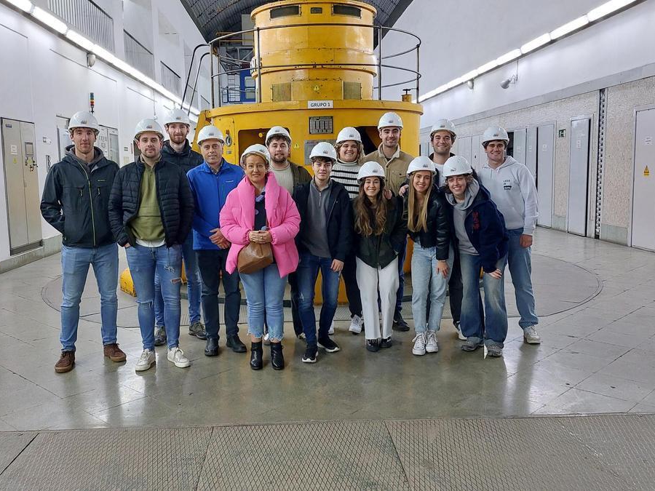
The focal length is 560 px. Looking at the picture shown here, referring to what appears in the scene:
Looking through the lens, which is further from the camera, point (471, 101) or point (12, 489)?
point (471, 101)

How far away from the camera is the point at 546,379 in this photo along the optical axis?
4102 millimetres

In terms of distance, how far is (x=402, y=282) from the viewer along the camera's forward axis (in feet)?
16.9

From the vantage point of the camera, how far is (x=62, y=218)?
4.06 m

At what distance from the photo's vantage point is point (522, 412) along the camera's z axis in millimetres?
3555

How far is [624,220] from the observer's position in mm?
10134

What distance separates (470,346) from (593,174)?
772 centimetres

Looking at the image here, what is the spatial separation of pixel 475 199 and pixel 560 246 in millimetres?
6536

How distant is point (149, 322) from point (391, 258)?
196 centimetres

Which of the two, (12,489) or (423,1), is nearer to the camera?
(12,489)

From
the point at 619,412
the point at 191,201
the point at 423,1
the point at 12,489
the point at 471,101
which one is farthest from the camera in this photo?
the point at 423,1

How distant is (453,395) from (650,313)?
3101 mm

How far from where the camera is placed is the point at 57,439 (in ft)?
10.3

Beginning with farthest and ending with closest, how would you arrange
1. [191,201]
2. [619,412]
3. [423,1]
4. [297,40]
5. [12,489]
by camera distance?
[423,1]
[297,40]
[191,201]
[619,412]
[12,489]

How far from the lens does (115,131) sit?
14275mm

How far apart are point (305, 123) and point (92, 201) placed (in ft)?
8.59

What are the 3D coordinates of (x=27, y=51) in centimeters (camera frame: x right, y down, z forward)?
(-520, -337, 941)

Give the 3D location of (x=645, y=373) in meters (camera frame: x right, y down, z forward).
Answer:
(2.29, 0.93, 4.21)

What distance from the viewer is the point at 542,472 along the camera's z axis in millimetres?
2882

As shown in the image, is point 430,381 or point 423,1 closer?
point 430,381

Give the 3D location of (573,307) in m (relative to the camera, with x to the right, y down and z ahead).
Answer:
(2.58, 0.65, 6.06)

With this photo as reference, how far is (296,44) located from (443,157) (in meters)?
3.14

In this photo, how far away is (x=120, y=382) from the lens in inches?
158
